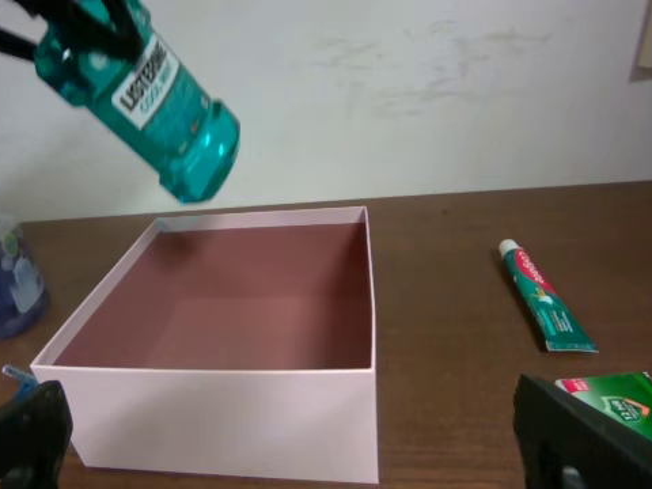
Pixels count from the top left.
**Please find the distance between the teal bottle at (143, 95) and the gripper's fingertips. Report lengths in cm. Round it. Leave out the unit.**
21

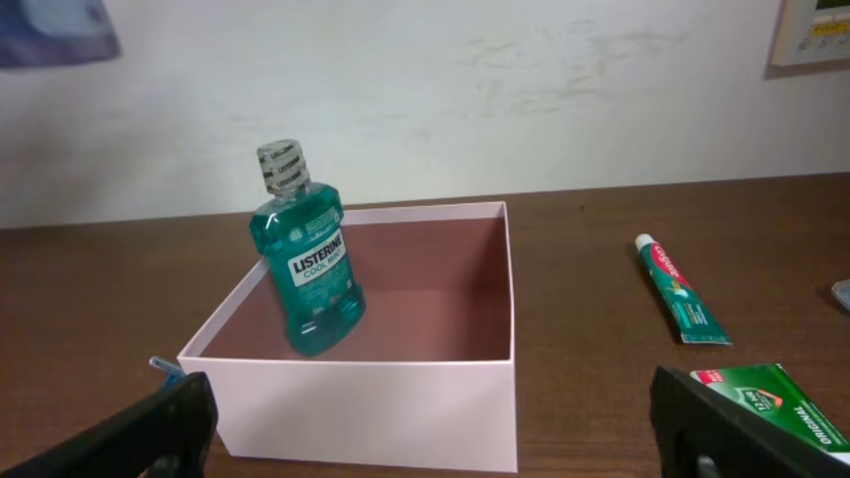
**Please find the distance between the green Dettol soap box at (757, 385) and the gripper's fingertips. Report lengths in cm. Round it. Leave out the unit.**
26

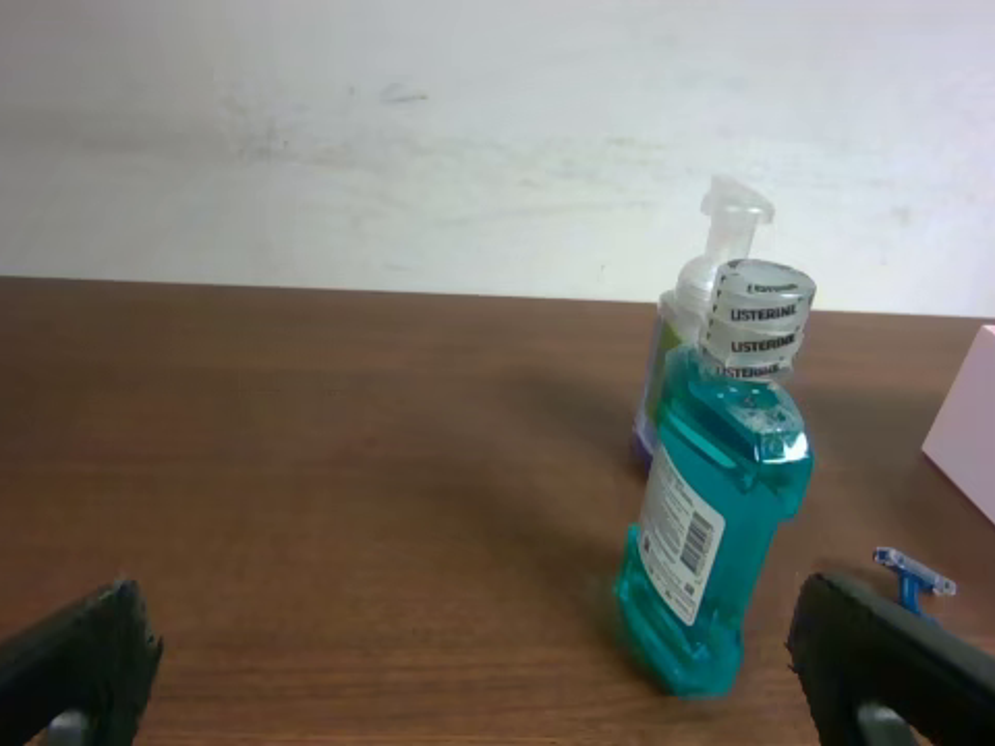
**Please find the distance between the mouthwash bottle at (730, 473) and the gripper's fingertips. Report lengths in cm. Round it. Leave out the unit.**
16

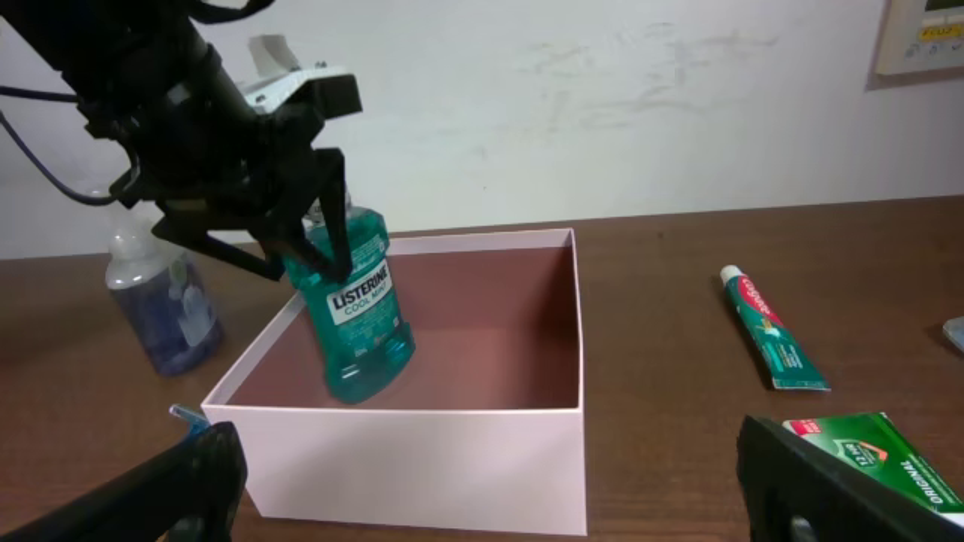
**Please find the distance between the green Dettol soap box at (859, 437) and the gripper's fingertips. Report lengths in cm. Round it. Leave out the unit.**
26

